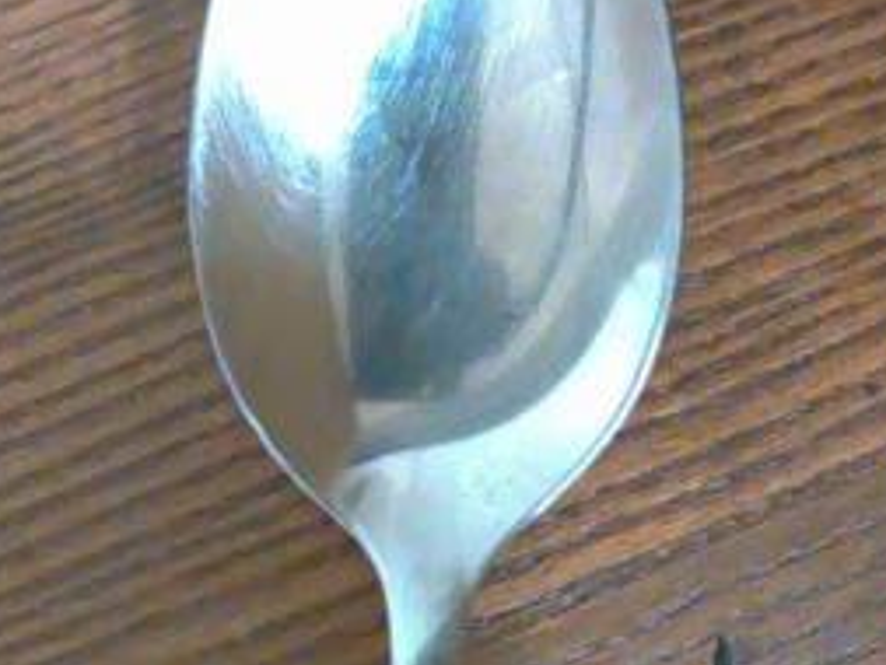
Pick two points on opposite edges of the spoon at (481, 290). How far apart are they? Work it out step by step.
Actual span ≈ 4.1 cm
Endpoints: (201, 290), (670, 290)
Span in pixels = 670 − 201 = 469 px
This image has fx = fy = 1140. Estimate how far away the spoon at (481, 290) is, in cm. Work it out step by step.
Distance from the camera = focal length × actual span ÷ span in pixels = 1140 × 4.1 ÷ 469 = 10.0 cm
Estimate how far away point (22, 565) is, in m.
0.102
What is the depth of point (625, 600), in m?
0.103
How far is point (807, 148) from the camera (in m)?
0.107
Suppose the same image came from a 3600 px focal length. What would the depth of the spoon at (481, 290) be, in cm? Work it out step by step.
Distance from the camera = focal length × actual span ÷ span in pixels = 3600 × 4.1 ÷ 469 = 31.5 cm
